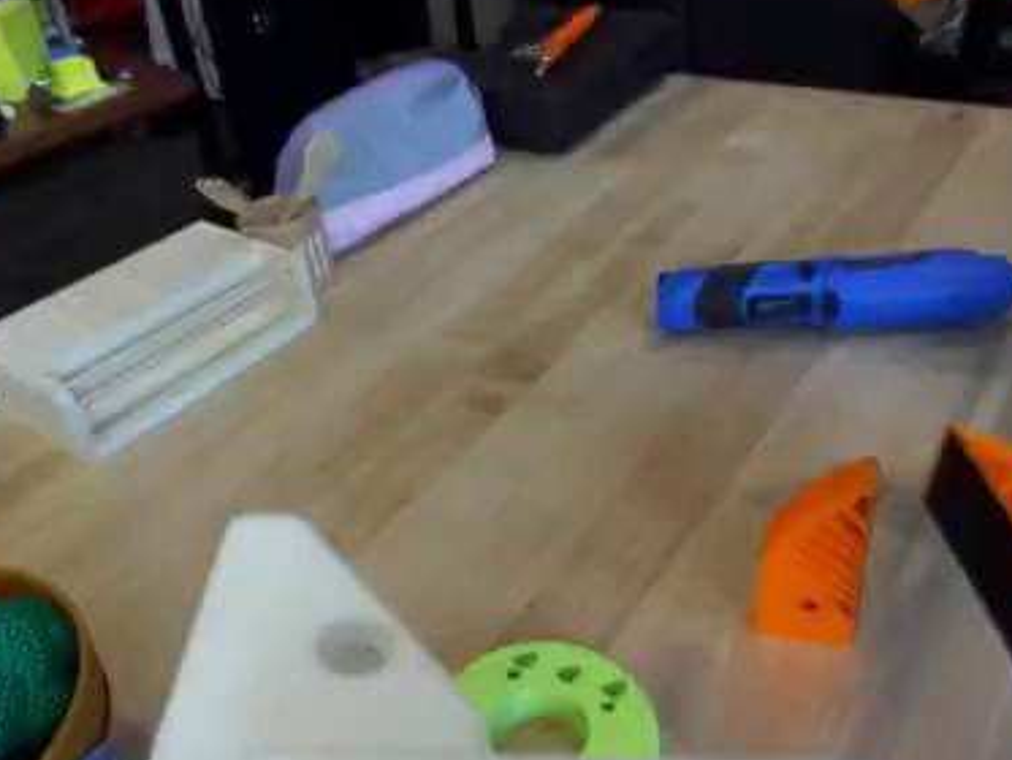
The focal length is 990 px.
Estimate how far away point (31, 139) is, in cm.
140.8
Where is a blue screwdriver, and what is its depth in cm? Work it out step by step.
Pixel: (940, 289)
Opposite edges: (856, 259), (857, 330)
Apparent size = √((857 - 856)² + (330 - 259)²) = 71 px
Actual size ≈ 4.1 cm
Depth = focal length × actual size / apparent size = 990 × 4.1 / 71 = 57.2 cm
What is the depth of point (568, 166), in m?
0.84
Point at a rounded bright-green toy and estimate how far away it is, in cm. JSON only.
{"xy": [535, 682], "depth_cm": 39.3}
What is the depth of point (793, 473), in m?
0.50
